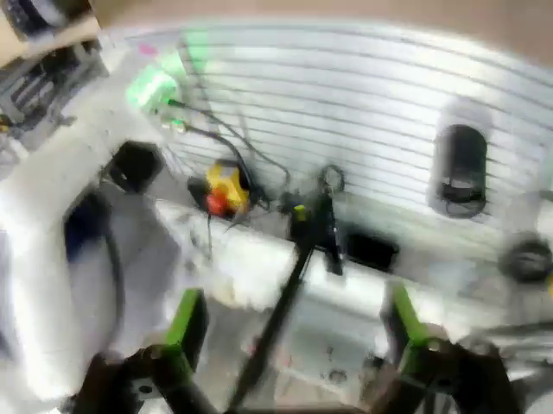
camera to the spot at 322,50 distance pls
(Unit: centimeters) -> 37.7 centimeters
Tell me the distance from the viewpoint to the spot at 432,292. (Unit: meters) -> 0.566 meters
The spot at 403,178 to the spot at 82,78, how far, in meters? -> 2.062 meters
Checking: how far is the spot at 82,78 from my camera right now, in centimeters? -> 166.3 centimeters
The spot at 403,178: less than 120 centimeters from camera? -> Yes
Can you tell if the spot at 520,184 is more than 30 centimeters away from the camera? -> Yes
